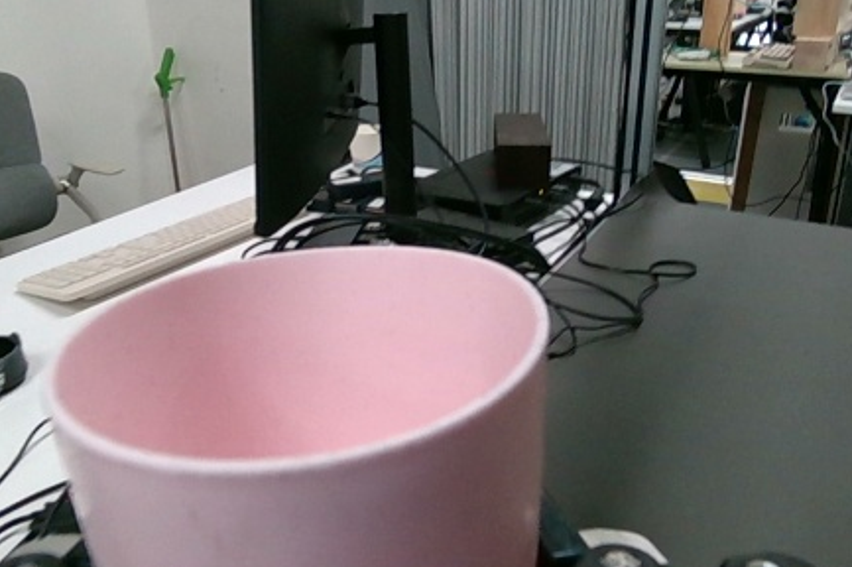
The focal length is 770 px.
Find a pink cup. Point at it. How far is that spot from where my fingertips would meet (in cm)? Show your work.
Where the fingertips would meet: at (348, 515), depth: about 16.4 cm
Pink cup: at (305, 473), depth: about 8.0 cm
Ahead = object depth - fingertip depth = 8.0 - 16.4 = -8.4 cm
Right of the fingertips: about 0.1 cm
Down from the fingertips: about -3.6 cm
Straight-line distance = sqrt(ahead^2 + right^2 + down^2) = sqrt((-8.4)^2 + 0.1^2 + (-3.6)^2) = 9.1 cm
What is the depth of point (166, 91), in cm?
250.7
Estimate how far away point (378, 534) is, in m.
0.084
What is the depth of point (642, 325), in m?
0.838
